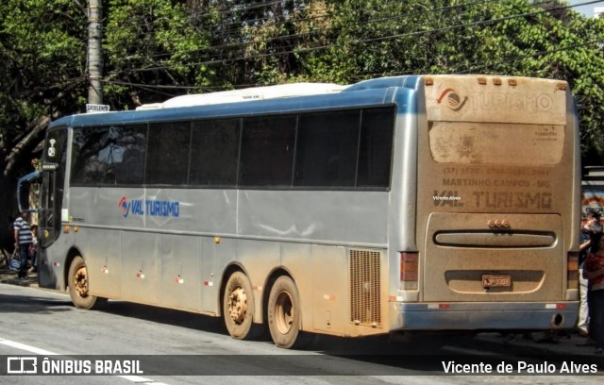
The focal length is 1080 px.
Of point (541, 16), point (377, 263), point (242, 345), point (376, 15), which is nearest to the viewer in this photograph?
point (377, 263)

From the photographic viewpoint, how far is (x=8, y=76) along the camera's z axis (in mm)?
30672

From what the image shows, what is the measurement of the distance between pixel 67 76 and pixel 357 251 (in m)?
21.2

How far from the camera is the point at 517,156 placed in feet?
41.6

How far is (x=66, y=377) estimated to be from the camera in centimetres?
1125

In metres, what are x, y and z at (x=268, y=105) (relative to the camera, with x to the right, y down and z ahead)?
(-0.47, -1.22, 15.07)

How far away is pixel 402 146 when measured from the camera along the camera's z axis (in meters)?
12.3

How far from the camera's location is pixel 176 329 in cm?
1703

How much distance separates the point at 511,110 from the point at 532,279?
2.00 meters

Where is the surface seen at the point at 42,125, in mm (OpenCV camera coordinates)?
(-8291, -2160, 34562)

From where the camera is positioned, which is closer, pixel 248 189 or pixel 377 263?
pixel 377 263

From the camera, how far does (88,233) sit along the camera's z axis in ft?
65.3

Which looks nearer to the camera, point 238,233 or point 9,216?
point 238,233

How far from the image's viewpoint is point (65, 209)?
20609mm

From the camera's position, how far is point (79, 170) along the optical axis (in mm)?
20188

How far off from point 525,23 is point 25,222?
16.3 m

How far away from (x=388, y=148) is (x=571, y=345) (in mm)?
4325

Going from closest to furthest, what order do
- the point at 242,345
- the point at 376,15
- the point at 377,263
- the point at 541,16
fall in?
the point at 377,263 < the point at 242,345 < the point at 376,15 < the point at 541,16

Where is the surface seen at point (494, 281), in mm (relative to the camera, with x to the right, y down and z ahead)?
(2220, 1031, 12484)

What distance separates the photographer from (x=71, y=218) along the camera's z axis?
20.4 metres

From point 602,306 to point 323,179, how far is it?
390cm

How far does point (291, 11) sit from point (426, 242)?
66.2 feet
